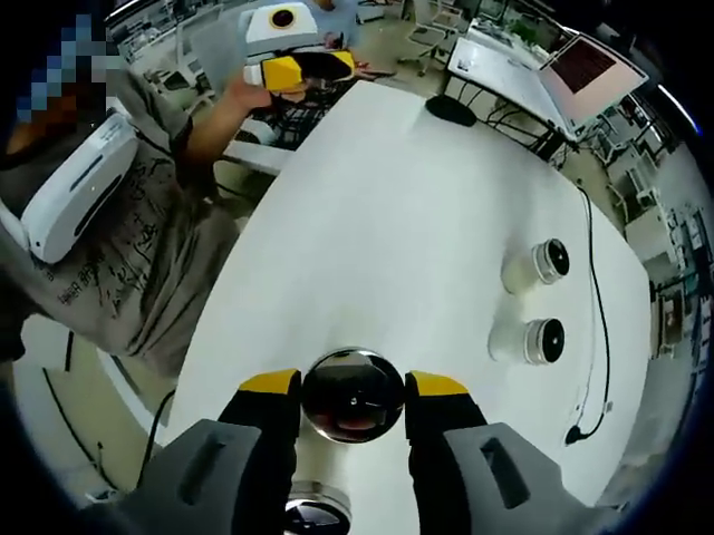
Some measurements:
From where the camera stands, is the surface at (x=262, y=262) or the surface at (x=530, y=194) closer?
The surface at (x=262, y=262).

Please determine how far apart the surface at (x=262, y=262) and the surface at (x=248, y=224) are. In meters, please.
About 0.055 m.

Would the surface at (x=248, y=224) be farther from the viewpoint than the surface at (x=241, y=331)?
Yes.

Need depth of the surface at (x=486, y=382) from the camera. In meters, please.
About 0.223 m.

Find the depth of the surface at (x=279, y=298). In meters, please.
About 0.241 m.

